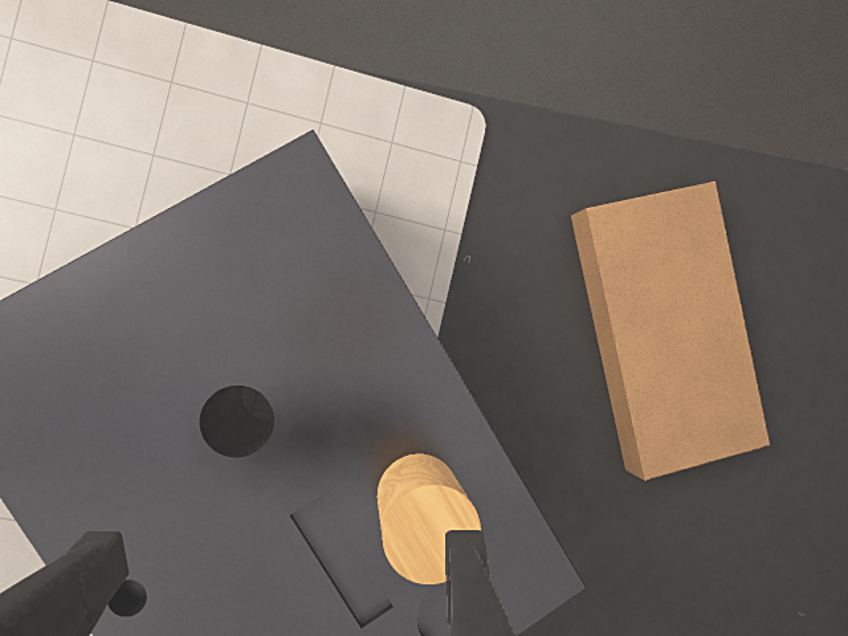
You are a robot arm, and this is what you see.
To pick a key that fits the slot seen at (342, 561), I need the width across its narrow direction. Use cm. 1.5
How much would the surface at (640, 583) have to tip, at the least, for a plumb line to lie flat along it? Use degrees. 90
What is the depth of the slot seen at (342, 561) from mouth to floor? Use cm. 0.3
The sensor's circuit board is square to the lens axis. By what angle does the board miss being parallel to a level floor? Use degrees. 7
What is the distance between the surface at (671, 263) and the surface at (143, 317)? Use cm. 25.7
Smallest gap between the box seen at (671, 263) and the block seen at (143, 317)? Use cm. 6.4
